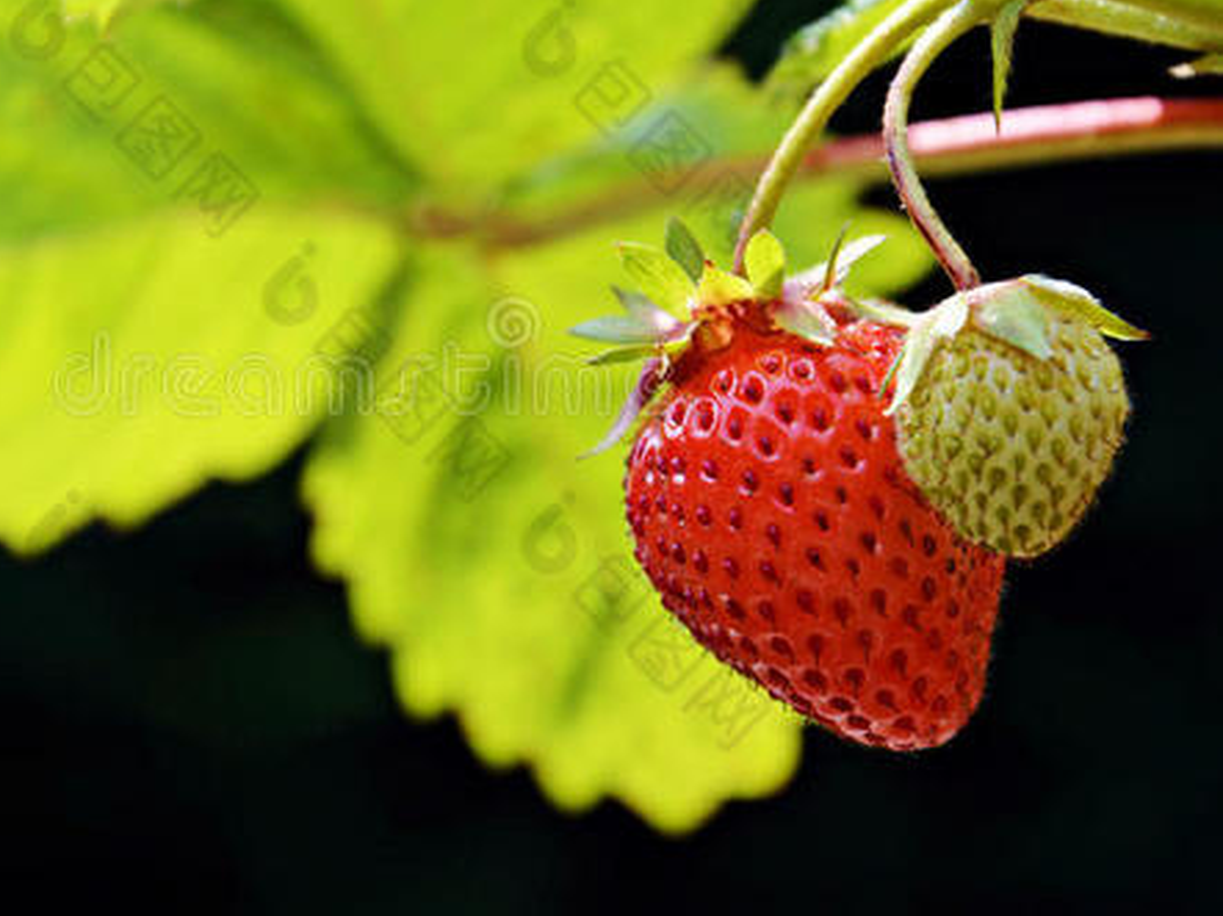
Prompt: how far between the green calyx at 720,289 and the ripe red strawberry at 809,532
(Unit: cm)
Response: It's about 1.3 centimeters.

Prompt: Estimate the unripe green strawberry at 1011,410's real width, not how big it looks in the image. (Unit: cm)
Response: Around 1.3 centimeters, I'd say.

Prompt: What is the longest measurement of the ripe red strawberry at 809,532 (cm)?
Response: My estimate is 2.5 centimeters.

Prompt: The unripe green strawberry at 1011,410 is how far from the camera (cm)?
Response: The unripe green strawberry at 1011,410 sits about 14.9 centimeters away.

